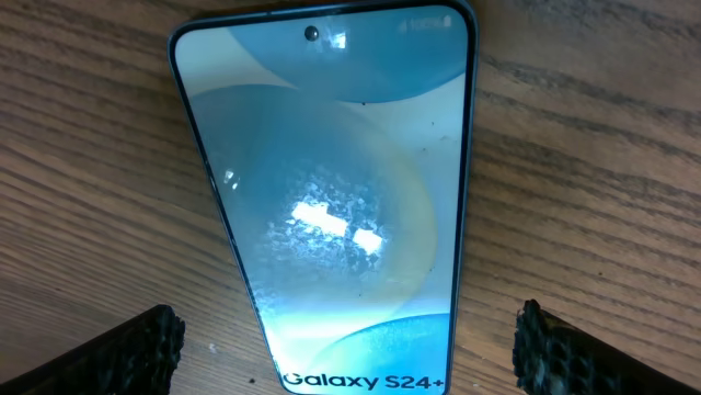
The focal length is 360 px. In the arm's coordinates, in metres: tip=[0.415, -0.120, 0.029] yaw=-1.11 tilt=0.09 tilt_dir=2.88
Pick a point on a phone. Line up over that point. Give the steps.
Phone: at (326, 89)
Where the gripper would land: (353, 259)
Error right in the picture ≈ -0.007 m
Error up in the picture ≈ 0.055 m
Picture right, in the arm's axes = (cos(yaw), sin(yaw)) = (cos(-1.11), sin(-1.11)) = (0.445, -0.896)
Picture up, in the arm's axes = (-sin(yaw), cos(yaw)) = (0.896, 0.445)
Move = error right × picture right + error up × picture up = -0.007 × (0.445, -0.896) + 0.055 × (0.896, 0.445) = (0.046, 0.031) m
New position = tip + move = (0.415, -0.120) + (0.046, 0.031) = (0.461, -0.089) m
Length of the move = √(0.046² + 0.031²) = 0.055 m
Lined up before the move (within 0.02 m)? 0.055 ≥ 0.02, so no
